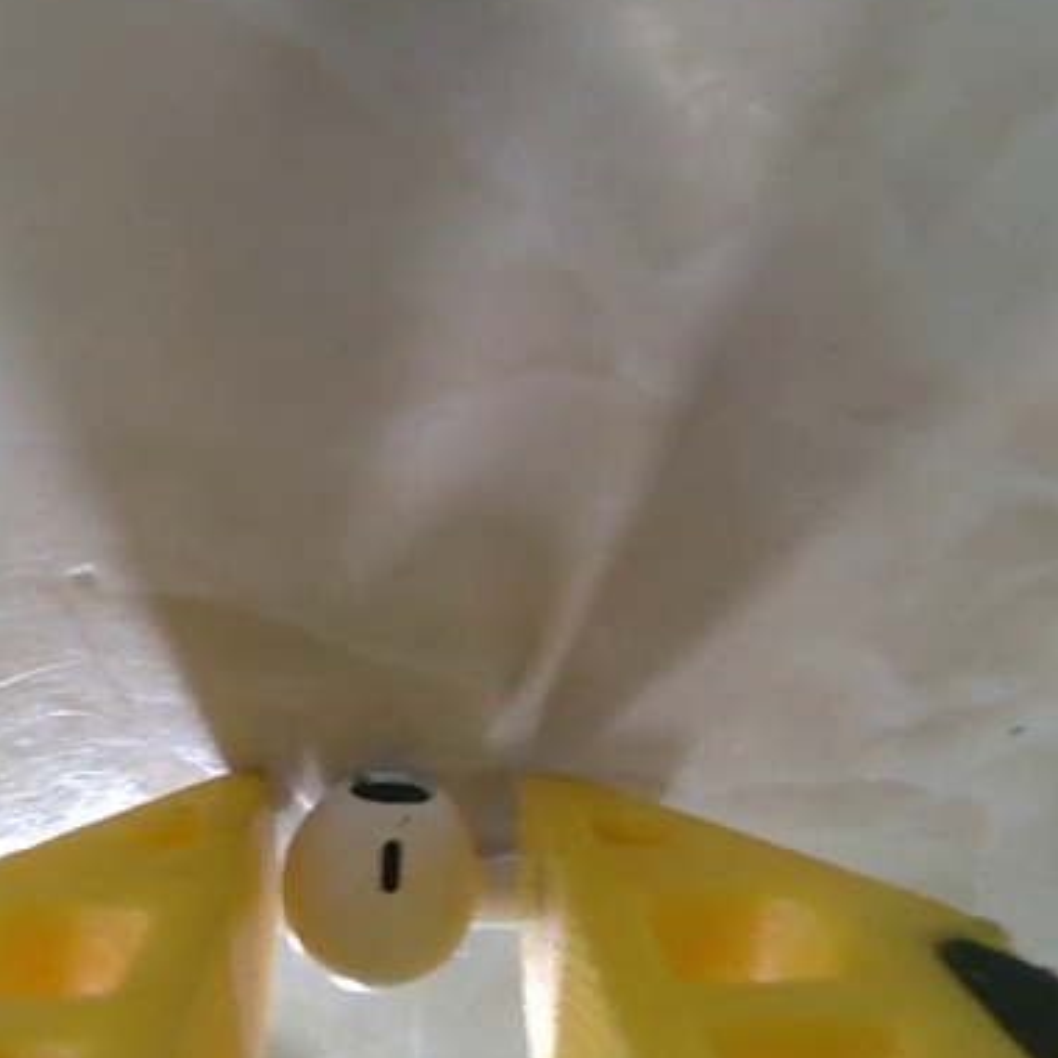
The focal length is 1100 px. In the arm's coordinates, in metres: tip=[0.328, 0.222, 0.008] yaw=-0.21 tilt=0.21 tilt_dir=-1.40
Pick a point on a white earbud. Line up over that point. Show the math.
White earbud: at (380, 878)
Spot straight below the gripper: (400, 829)
Offset right in the image ~ -0.002 m
Offset up in the image ~ 0.006 m (measured parallel to the ground, though from here the point appears below the landing spot)
Image right, in the arm's axes = (cos(yaw), sin(yaw)) = (cos(-0.21), sin(-0.21)) = (0.978, -0.208)
Image up, in the arm's axes = (-sin(yaw), cos(yaw)) = (0.208, 0.978)
Move = offset right * image right + offset up * image up = -0.002 * (0.978, -0.208) + 0.006 * (0.208, 0.978) = (-0.001, 0.006) m
Target = tip + move = (0.328, 0.222) + (-0.001, 0.006) = (0.327, 0.228) m
Length of the move = sqrt((-0.001)**2 + 0.006**2) = 0.006 m
Lined up before the move (within 0.02 m)? 0.006 < 0.02, so yes
